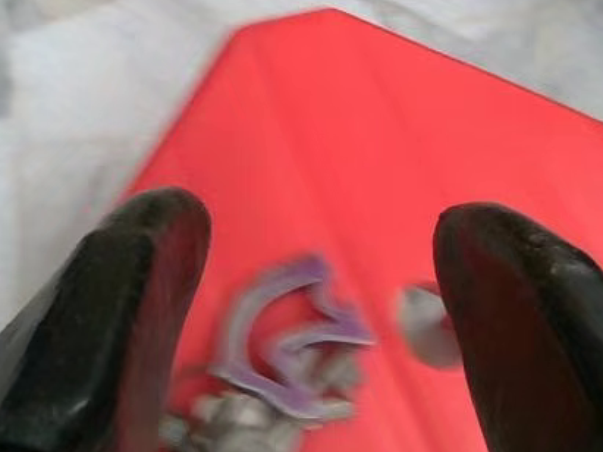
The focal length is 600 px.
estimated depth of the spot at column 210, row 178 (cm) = 24.2
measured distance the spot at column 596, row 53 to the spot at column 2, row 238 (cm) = 84.6
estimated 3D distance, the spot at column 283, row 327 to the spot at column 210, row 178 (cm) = 6.9
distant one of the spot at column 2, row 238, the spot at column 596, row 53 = spot at column 596, row 53
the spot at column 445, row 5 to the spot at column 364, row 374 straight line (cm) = 77.2
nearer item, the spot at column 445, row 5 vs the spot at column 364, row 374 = spot at column 364, row 374
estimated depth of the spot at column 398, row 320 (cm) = 22.8
